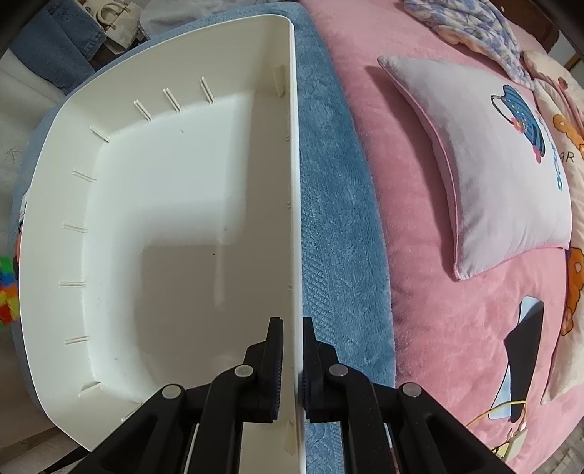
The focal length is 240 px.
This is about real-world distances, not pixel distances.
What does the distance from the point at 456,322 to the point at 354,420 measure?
0.338 metres

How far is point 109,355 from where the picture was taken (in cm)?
16.3

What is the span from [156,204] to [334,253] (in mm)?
156

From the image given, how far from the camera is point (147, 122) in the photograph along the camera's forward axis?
0.201m

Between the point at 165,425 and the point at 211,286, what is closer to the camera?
the point at 165,425

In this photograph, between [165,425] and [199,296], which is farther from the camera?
[199,296]

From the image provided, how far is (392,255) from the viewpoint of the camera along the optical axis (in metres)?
0.316

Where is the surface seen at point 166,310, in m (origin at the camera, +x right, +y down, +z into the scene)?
(-0.103, 0.057, 0.167)

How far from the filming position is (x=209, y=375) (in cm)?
15.3

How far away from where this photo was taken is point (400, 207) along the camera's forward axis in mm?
316

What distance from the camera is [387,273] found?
6.57 inches

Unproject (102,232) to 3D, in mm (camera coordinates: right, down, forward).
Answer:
(-193, -10, 185)

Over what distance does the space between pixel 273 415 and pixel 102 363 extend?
0.231 metres

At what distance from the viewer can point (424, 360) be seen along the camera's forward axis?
278 mm

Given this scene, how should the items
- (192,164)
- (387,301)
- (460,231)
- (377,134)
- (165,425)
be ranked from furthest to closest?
(377,134)
(460,231)
(192,164)
(387,301)
(165,425)

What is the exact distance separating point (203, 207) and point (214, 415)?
0.156 meters

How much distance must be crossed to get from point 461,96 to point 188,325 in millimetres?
431

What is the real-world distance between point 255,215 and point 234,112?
0.346 feet

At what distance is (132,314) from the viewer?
16.8cm

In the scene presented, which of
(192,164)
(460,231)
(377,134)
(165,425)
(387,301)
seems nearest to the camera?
(165,425)

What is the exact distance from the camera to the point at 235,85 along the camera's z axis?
186 millimetres

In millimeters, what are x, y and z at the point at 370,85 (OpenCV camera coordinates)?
(138, -277, 346)

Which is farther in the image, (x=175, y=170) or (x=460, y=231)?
(x=460, y=231)
